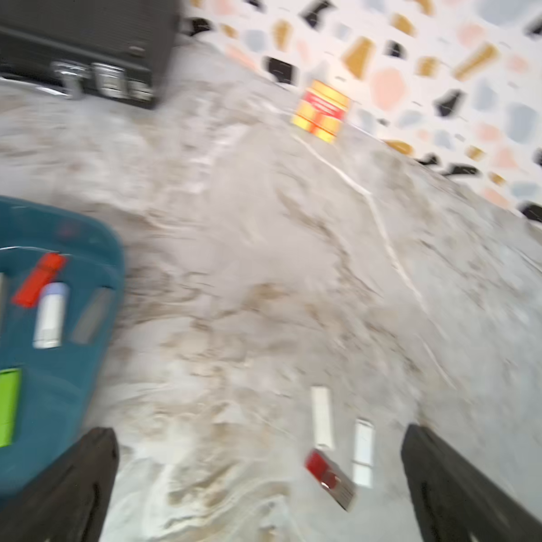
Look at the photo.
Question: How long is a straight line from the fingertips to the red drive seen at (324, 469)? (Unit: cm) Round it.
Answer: 26 cm

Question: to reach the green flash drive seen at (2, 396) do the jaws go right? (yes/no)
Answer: No

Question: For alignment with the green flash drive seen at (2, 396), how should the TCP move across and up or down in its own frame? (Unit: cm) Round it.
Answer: Left 23 cm and down 13 cm

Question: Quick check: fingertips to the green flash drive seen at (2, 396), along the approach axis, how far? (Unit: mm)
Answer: 131 mm

